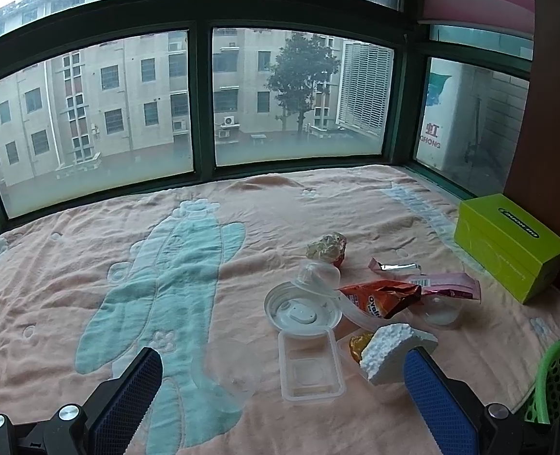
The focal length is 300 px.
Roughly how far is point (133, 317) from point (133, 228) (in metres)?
0.249

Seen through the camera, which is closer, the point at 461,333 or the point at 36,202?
the point at 461,333

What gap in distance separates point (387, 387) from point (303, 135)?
0.715 meters

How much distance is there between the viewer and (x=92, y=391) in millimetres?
242

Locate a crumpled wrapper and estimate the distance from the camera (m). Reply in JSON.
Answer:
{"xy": [327, 247], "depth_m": 0.414}

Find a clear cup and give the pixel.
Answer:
(441, 312)

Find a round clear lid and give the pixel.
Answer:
(303, 312)

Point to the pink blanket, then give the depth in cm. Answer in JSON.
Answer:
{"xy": [39, 305], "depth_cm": 34.1}

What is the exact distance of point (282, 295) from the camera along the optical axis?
37.8 cm

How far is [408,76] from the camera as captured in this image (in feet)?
2.600

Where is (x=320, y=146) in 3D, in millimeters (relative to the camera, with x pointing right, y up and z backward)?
(121, 245, -874)

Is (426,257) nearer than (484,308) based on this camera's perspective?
No

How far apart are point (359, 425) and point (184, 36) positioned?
78.6cm

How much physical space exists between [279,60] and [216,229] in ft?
1.575

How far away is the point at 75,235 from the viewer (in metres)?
0.515

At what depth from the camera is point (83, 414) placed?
2.21 inches

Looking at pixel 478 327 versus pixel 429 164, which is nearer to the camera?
pixel 478 327

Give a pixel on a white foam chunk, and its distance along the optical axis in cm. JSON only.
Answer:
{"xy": [395, 354], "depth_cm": 22.3}

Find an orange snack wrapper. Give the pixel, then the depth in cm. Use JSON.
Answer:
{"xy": [383, 298], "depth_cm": 27.9}

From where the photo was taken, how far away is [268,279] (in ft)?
1.381

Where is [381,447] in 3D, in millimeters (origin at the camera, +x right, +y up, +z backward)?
(94, -197, -205)

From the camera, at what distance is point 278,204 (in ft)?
2.061

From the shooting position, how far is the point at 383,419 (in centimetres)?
23.2
